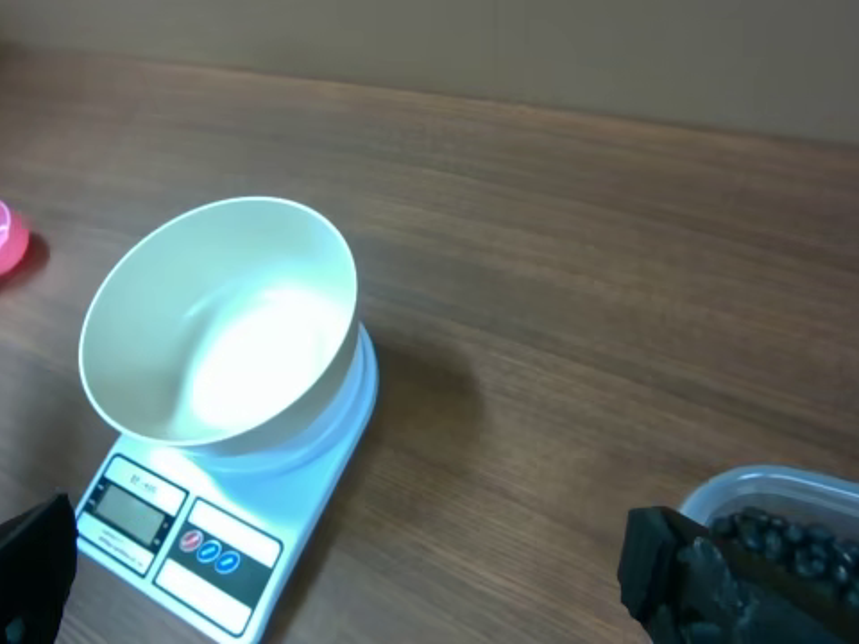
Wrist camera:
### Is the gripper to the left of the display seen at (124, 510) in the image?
no

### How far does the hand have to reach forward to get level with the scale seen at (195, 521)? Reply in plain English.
The scale seen at (195, 521) is 19.6cm ahead.

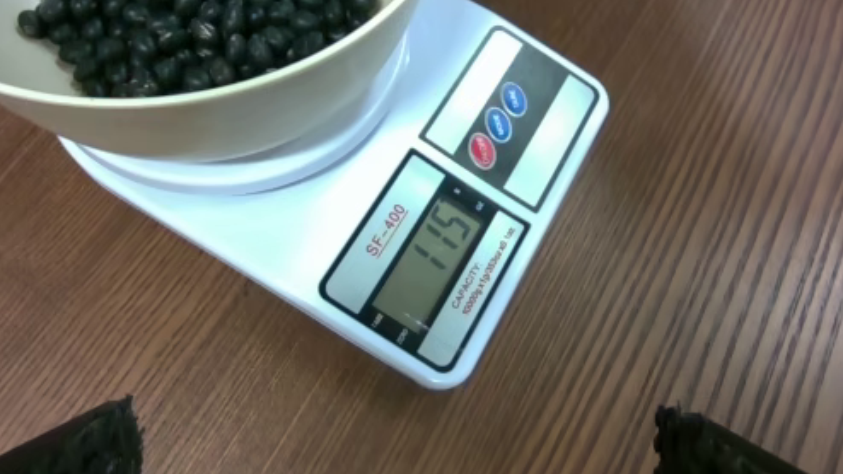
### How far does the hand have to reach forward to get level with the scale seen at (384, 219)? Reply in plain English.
The scale seen at (384, 219) is 12.0cm ahead.

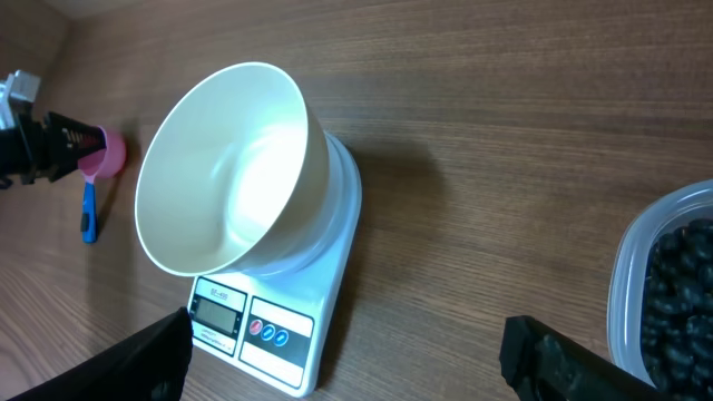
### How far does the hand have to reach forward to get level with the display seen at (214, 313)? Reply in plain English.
The display seen at (214, 313) is 18.2cm ahead.

